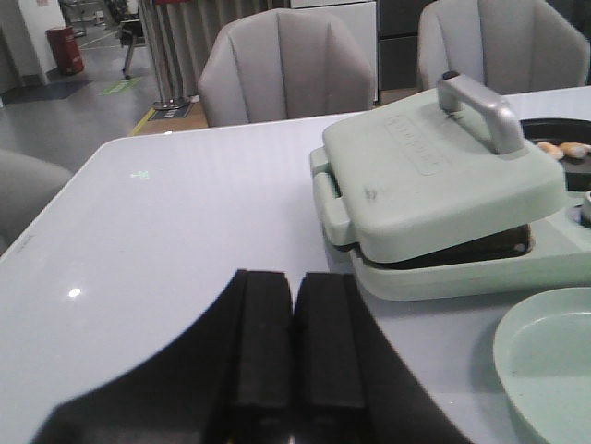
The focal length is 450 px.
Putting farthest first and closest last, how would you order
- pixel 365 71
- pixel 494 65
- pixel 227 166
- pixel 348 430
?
1. pixel 494 65
2. pixel 365 71
3. pixel 227 166
4. pixel 348 430

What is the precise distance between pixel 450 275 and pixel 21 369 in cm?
36.9

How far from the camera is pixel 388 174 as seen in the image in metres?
0.41

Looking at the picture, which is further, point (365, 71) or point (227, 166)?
point (365, 71)

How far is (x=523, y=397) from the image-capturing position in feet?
1.02

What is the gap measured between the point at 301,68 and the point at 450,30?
0.43m

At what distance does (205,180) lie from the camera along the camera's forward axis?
2.296 feet

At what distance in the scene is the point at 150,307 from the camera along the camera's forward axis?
447 millimetres

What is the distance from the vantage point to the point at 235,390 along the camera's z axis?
7.5 cm

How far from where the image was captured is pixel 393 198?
1.222ft

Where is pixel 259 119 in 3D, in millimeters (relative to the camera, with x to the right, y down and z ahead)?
(-109, -243, 1352)

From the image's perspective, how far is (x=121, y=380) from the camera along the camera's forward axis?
0.227ft

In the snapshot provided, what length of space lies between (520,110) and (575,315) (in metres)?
0.57

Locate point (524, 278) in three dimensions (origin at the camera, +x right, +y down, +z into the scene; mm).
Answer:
(186, 63, 371)

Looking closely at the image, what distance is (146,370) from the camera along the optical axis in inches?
2.86

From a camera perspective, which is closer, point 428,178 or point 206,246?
point 428,178

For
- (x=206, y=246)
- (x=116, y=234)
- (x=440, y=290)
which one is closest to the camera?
(x=440, y=290)

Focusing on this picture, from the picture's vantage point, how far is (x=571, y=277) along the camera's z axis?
374 millimetres

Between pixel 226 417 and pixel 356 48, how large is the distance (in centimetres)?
127.1

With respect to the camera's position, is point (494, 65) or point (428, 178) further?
point (494, 65)

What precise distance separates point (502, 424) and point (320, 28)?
45.51 inches

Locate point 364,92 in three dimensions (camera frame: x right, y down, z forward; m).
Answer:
(0.185, -0.295, 1.233)

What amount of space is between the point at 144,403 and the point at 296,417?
0.02m
